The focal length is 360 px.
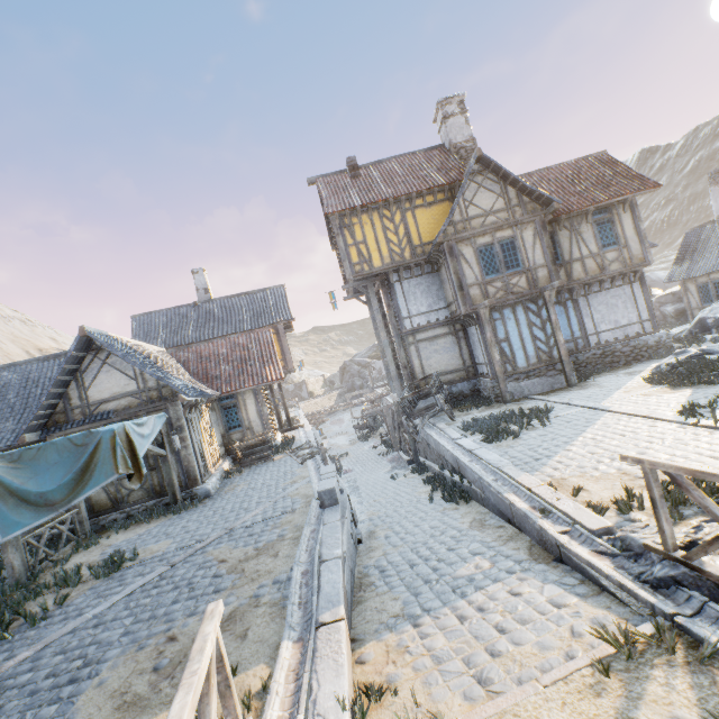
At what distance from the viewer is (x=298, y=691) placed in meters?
3.51

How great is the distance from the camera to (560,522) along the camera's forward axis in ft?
17.0

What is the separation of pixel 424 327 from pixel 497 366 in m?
4.03

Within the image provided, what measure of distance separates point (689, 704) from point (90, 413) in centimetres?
1480

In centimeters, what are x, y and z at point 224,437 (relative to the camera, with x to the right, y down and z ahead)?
(-654, 377, 1736)

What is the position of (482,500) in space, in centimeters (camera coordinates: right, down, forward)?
(275, 316, 805)

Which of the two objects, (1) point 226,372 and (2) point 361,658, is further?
(1) point 226,372

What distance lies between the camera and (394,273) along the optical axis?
17.1 m

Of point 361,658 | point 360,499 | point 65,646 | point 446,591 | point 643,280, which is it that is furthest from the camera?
point 643,280

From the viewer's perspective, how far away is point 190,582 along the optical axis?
254 inches

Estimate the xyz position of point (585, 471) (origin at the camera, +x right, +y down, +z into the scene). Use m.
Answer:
(4.20, 2.07, 6.67)

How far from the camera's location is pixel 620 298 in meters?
16.1

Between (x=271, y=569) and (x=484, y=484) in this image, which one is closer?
(x=271, y=569)

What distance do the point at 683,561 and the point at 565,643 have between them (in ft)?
4.53

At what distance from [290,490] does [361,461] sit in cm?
1452

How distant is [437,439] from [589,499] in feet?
19.1

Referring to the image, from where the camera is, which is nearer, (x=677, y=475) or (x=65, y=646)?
(x=677, y=475)

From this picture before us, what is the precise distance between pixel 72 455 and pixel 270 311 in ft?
54.1

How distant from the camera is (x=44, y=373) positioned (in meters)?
13.4

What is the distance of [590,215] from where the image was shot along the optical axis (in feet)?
50.7

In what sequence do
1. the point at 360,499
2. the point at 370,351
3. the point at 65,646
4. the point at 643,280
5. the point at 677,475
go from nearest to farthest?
1. the point at 677,475
2. the point at 65,646
3. the point at 360,499
4. the point at 643,280
5. the point at 370,351

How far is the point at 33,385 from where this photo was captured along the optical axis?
1297cm

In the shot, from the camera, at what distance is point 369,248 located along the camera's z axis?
650 inches
